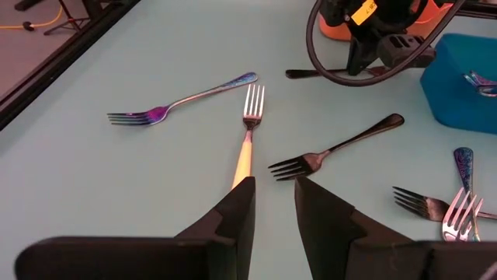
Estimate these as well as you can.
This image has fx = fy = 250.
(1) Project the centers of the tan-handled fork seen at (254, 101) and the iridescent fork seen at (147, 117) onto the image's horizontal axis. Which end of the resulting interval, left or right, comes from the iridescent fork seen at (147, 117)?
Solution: left
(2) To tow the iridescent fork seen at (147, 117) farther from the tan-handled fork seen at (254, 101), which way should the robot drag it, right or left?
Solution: left
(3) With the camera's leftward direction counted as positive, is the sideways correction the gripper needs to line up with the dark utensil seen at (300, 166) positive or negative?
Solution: negative
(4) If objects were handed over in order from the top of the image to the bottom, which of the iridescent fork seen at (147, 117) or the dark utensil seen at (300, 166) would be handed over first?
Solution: the iridescent fork
